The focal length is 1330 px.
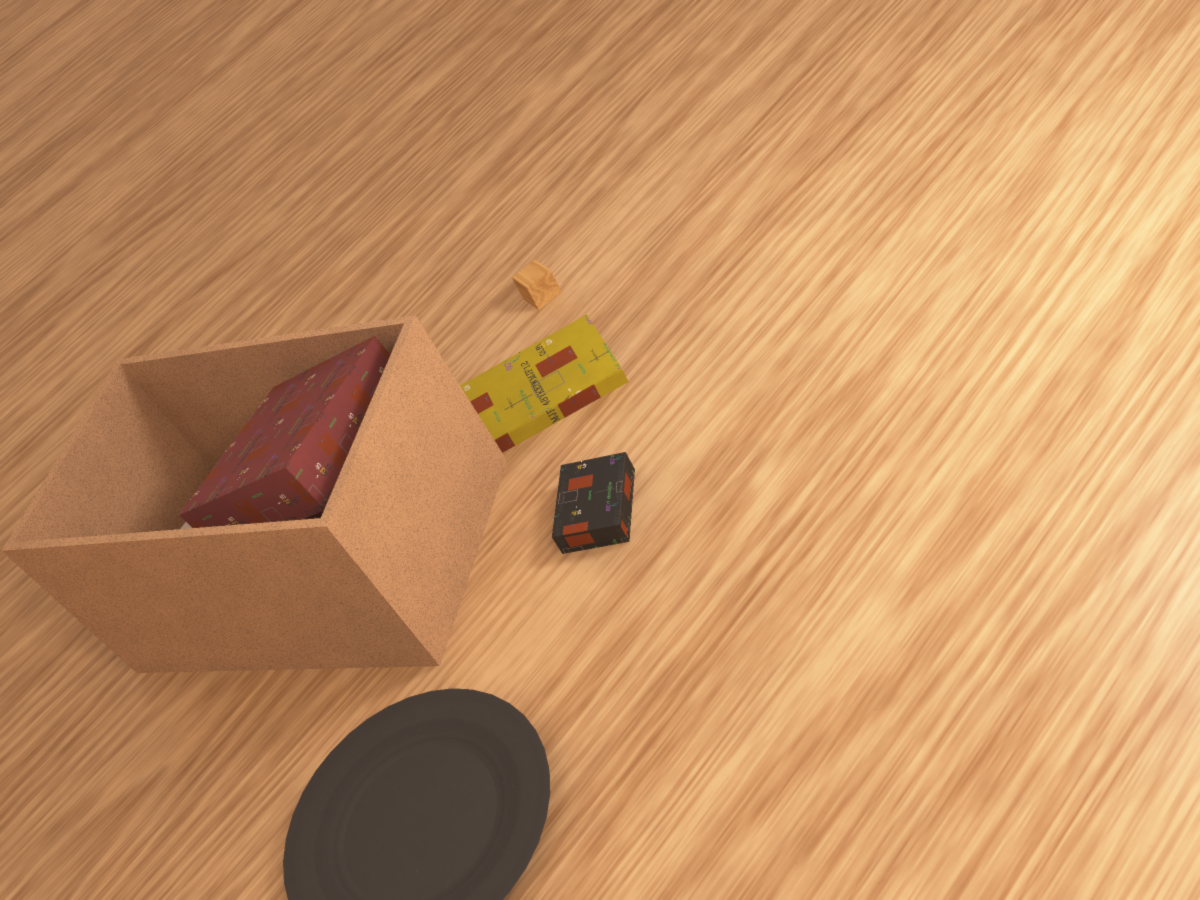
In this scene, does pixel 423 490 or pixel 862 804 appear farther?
pixel 423 490

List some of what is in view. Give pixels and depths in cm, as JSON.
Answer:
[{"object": "book", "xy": [544, 383], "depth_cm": 147.1}, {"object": "box", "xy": [292, 444], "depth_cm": 120.0}]

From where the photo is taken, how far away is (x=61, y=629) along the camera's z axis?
5.020 ft

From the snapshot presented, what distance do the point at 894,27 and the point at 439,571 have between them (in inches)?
37.80

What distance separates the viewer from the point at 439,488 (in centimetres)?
130.7

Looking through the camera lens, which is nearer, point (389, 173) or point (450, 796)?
point (450, 796)

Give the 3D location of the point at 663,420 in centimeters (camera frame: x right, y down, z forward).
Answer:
(6.7, -3.1, 139.2)

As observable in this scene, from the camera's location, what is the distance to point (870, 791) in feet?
3.376

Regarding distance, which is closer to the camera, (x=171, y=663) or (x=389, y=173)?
(x=171, y=663)

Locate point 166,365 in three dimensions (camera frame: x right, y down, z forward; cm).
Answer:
(-46.4, -9.0, 142.2)

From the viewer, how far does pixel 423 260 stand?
1769 millimetres

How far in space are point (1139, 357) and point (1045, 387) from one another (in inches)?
3.40

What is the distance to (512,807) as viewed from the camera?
1.129m

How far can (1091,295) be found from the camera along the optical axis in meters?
1.288

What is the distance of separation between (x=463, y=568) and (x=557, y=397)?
228 millimetres

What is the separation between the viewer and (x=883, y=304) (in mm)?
1387

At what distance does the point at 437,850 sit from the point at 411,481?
13.35 inches

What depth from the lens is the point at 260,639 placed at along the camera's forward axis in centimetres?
131.4
